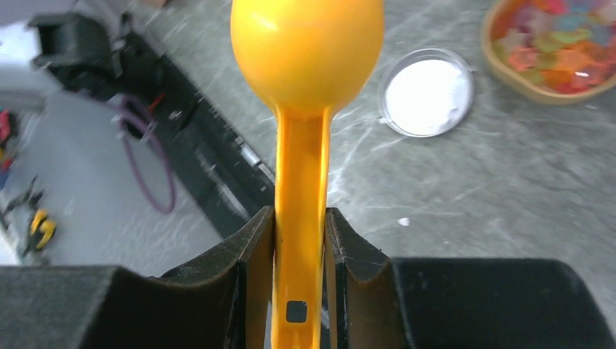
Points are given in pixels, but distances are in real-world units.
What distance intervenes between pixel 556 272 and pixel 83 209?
71.7 centimetres

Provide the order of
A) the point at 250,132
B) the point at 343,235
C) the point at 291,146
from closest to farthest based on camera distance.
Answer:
the point at 343,235
the point at 291,146
the point at 250,132

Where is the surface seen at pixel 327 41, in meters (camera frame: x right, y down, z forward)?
(0.005, -0.043, 0.103)

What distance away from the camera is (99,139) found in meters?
0.56

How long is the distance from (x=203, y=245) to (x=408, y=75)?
34.5 cm

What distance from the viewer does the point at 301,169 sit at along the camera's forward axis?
127mm

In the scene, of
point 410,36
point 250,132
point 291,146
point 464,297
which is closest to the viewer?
point 464,297

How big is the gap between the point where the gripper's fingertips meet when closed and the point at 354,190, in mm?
203

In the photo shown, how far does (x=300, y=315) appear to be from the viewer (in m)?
0.13

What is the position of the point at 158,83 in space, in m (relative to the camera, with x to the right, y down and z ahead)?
(-0.232, -0.134, 0.470)

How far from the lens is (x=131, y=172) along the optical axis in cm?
51.6

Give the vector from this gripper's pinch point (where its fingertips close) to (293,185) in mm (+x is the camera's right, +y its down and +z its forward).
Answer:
(-2, -14, -21)

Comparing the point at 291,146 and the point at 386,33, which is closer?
the point at 291,146

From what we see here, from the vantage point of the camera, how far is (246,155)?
41.2 cm

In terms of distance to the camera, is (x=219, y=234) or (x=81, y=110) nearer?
(x=219, y=234)

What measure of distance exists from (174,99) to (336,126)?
0.27 m

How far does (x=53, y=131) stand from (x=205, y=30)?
436 millimetres

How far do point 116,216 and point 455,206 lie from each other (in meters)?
0.53

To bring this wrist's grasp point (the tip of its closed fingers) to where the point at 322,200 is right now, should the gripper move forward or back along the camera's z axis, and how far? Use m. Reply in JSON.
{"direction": "back", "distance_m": 0.019}

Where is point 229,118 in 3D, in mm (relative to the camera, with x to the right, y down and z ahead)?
(-115, -74, 427)

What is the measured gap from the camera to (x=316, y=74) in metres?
0.11

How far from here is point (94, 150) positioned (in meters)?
0.57

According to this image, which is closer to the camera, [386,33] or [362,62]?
[362,62]

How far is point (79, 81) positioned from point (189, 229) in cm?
23.1

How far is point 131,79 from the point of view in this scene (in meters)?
0.43

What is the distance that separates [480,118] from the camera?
29.0cm

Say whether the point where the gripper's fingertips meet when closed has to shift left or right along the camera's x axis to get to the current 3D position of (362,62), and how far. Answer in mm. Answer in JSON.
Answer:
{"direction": "right", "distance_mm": 23}
